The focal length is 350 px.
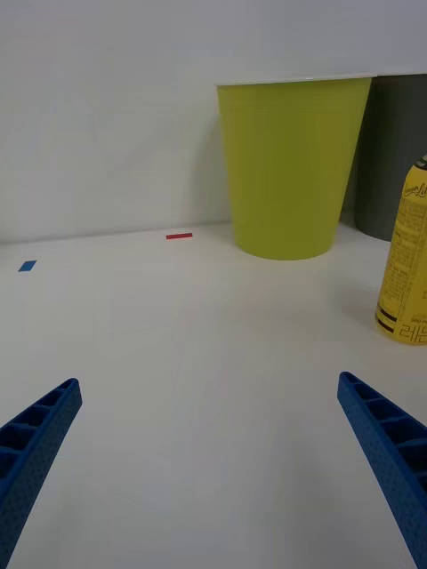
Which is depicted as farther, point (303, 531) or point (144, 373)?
point (144, 373)

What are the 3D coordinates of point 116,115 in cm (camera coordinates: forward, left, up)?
(53.9, 14.8, 26.6)

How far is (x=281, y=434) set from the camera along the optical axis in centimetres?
26.1

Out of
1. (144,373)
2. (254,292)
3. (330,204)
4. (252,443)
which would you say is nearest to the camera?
(252,443)

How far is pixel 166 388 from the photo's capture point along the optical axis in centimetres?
30.8

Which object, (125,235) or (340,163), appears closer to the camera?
(340,163)

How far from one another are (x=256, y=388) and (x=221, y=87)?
355 millimetres

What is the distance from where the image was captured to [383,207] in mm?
525

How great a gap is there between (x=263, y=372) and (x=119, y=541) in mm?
169

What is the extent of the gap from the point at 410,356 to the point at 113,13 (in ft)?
1.868

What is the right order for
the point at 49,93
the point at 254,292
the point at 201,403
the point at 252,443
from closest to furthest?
the point at 252,443, the point at 201,403, the point at 254,292, the point at 49,93

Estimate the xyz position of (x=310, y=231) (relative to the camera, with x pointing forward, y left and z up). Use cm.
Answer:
(48.4, -13.7, 7.6)

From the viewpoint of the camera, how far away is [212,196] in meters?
0.620

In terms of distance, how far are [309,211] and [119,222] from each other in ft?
1.097

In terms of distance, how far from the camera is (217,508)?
219mm

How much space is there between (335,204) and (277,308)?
187 mm

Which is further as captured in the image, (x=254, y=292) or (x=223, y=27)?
(x=223, y=27)

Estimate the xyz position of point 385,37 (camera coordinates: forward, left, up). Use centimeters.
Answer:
(53.5, -26.8, 38.5)

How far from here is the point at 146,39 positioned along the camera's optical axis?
497 mm

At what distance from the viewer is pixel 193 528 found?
0.209 metres

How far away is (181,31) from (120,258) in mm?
341

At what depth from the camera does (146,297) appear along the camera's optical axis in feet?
1.446

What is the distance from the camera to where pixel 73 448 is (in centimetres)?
26.0
